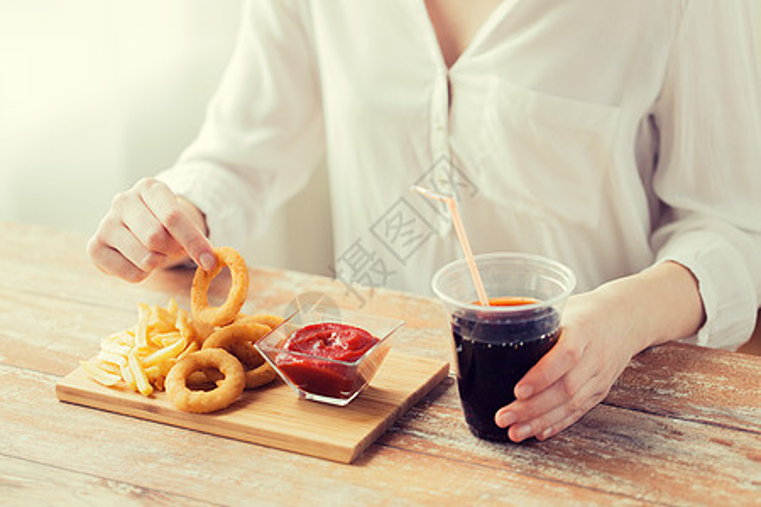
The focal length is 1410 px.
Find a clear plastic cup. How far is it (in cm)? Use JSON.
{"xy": [501, 328], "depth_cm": 93.4}
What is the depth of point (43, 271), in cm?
129.8
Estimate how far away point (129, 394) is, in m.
1.03
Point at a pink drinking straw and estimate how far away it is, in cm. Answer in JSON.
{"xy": [460, 237], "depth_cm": 97.8}
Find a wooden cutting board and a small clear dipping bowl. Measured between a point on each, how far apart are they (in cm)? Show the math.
Wooden cutting board: at (283, 411), depth ≈ 100.1 cm
Small clear dipping bowl: at (327, 369), depth ≈ 98.6 cm
Difference across the image ≈ 4.5 cm
Depth difference = 100.1 − 98.6 = 1.5 cm
Total distance = √(difference across the image² + depth difference²) = √(4.5² + 1.5²) = 4.7 cm
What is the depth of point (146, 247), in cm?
112.5
